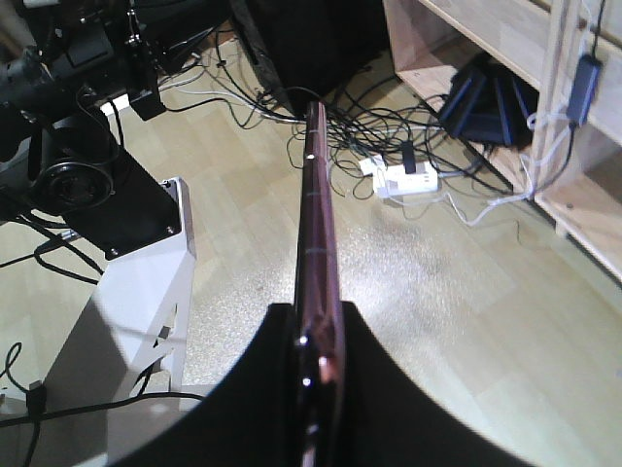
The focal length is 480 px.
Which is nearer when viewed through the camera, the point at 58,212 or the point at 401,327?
the point at 58,212

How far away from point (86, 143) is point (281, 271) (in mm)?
967

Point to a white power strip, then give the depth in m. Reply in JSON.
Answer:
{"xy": [403, 179], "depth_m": 1.375}

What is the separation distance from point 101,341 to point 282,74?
1.133 m

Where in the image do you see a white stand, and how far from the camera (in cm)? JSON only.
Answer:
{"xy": [146, 282], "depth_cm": 52.7}

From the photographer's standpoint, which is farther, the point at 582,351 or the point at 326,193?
the point at 582,351

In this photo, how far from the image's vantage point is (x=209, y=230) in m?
1.480

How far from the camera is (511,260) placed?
120.1 centimetres

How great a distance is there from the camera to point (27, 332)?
1.437 meters

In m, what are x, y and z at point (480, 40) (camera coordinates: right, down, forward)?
(0.338, -0.363, 0.985)

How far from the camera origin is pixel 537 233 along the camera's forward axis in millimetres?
1222

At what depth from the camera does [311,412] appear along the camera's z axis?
0.285 ft

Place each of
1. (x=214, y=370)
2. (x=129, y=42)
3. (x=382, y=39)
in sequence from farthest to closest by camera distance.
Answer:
1. (x=382, y=39)
2. (x=214, y=370)
3. (x=129, y=42)

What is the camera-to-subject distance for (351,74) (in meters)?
1.671

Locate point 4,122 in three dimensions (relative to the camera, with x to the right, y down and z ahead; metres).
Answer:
(-0.244, -0.077, 0.383)

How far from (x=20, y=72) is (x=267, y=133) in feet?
4.209

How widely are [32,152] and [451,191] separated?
3.698 feet

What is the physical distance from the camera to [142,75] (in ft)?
1.224

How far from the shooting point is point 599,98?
767mm
